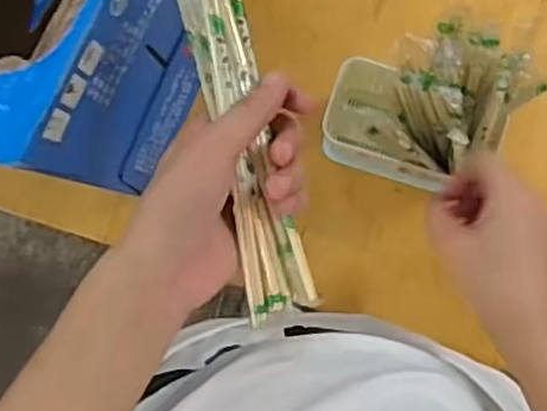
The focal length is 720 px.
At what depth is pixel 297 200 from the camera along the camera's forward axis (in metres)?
0.427

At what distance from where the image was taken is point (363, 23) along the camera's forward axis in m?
0.710

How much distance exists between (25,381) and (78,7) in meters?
0.211

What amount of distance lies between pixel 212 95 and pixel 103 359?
0.153 meters

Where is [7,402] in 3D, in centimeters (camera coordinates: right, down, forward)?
(-12.5, 9.4, 38.9)

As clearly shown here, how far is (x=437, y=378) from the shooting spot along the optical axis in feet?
1.473

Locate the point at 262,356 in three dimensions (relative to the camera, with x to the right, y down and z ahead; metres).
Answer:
(-0.003, 0.087, 0.437)

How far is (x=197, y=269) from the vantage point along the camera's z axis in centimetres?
41.1

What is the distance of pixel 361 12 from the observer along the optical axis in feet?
2.335

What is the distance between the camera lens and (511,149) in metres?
0.698

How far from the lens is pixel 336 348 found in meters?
0.450

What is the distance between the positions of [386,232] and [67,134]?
0.334 metres

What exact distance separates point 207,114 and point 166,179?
0.055m

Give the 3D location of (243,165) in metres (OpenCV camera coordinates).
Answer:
(-0.015, -0.024, 0.427)

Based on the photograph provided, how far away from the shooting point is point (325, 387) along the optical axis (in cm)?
39.5

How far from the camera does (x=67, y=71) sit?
43.9cm
